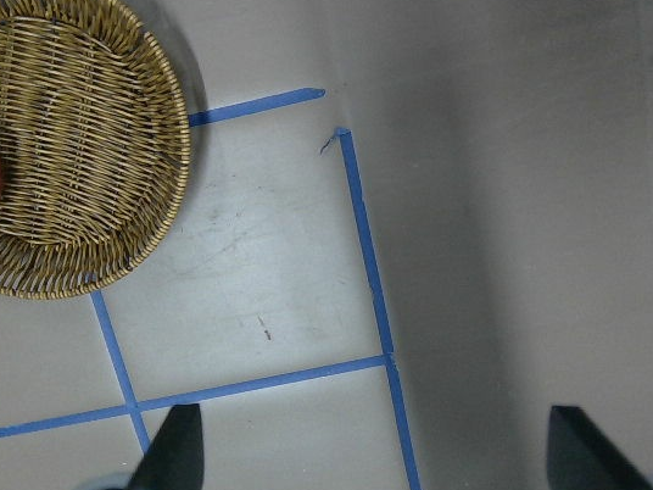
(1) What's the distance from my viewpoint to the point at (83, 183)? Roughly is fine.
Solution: About 45 centimeters.
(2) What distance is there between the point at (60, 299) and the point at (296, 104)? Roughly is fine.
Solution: approx 26 centimeters
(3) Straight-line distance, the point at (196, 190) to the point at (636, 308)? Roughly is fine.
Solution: Approximately 39 centimeters.
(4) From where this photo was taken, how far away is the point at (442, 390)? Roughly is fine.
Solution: It's 50 centimeters away.
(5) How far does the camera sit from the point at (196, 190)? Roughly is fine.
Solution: Maybe 46 centimeters.
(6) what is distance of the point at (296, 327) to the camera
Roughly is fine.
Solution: It's roughly 49 centimeters from the lens.
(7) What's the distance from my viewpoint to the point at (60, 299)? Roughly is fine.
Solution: 48 centimeters from the camera.
